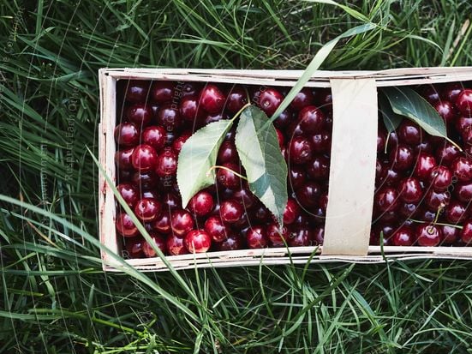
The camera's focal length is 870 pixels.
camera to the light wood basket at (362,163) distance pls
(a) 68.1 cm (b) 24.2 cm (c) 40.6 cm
(a)
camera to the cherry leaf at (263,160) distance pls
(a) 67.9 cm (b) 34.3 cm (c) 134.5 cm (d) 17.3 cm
(a)
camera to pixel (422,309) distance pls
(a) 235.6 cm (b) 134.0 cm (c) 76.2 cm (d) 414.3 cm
(c)
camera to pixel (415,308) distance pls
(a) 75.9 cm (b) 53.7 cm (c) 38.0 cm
(a)
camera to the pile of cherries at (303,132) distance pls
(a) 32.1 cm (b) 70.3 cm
(b)
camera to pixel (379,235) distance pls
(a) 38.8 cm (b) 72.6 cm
(b)
